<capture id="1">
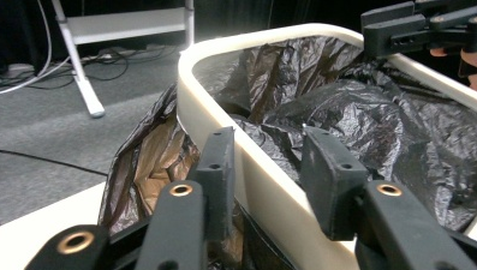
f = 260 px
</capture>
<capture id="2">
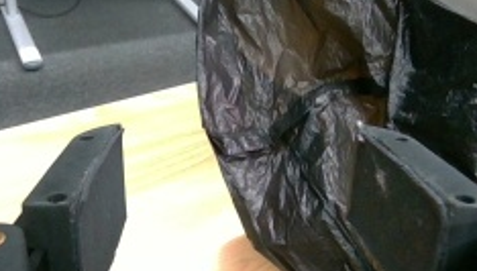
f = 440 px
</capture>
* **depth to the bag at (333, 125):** 18.2 cm
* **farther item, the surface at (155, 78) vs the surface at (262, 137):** the surface at (155, 78)
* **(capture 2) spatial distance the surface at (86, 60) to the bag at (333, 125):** 154.2 cm
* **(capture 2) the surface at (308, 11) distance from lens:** 19.9 cm
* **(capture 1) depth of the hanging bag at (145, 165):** 16.8 cm
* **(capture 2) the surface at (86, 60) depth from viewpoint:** 157.7 cm
